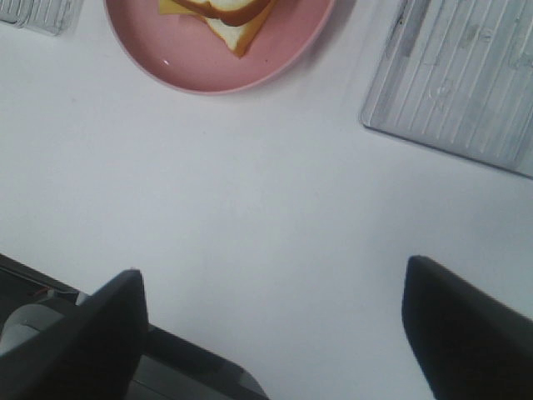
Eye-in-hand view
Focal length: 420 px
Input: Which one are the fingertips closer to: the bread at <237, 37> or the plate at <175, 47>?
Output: The bread.
